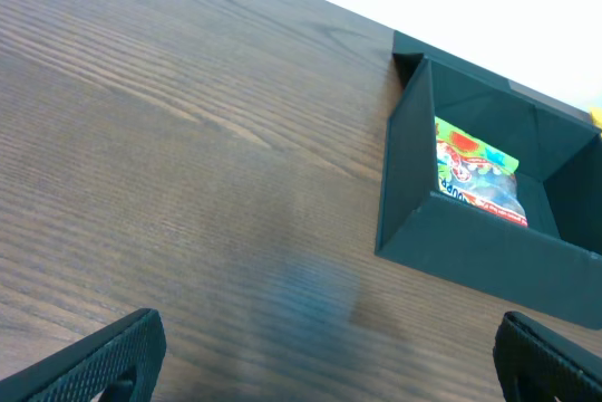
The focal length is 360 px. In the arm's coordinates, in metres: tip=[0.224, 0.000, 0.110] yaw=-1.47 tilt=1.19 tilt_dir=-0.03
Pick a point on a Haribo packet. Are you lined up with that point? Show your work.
Haribo packet: pixel (476, 168)
Where the gripper would land if it went straight down: below the image
Error right in the image ≈ 0.179 m
Error up in the image ≈ 0.210 m
Image right, in the arm's axes = (cos(yaw), sin(yaw)) = (cos(-1.47), sin(-1.47)) = (0.101, -0.995)
Image up, in the arm's axes = (-sin(yaw), cos(yaw)) = (0.995, 0.101)
Move = error right × image right + error up × image up = 0.179 × (0.101, -0.995) + 0.210 × (0.995, 0.101) = (0.227, -0.157) m
Goal = tip + move = (0.224, 0.000) + (0.227, -0.157) = (0.451, -0.157) m
Length of the move = √(0.227² + (-0.157)²) = 0.276 m
Lined up (within 0.02 m)? 0.276 ≥ 0.02, so no
